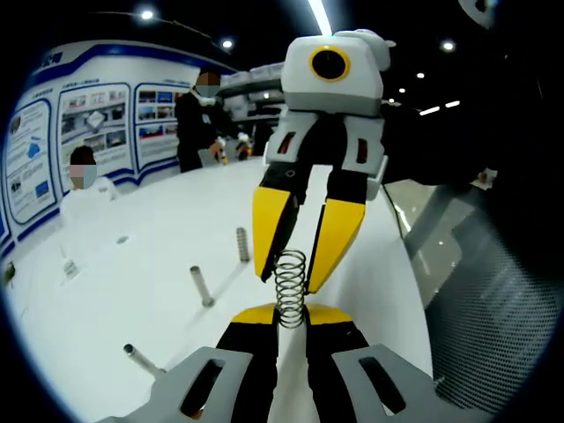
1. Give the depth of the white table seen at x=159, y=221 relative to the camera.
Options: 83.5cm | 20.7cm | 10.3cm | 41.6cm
41.6cm
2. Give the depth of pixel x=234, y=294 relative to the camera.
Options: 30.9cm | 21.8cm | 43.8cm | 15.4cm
21.8cm
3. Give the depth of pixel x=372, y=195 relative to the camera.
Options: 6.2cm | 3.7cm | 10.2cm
10.2cm
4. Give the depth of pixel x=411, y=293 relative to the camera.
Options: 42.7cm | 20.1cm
20.1cm
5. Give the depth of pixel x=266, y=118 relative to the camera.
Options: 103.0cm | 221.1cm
221.1cm
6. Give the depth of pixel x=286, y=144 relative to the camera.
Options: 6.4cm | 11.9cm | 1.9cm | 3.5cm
11.9cm
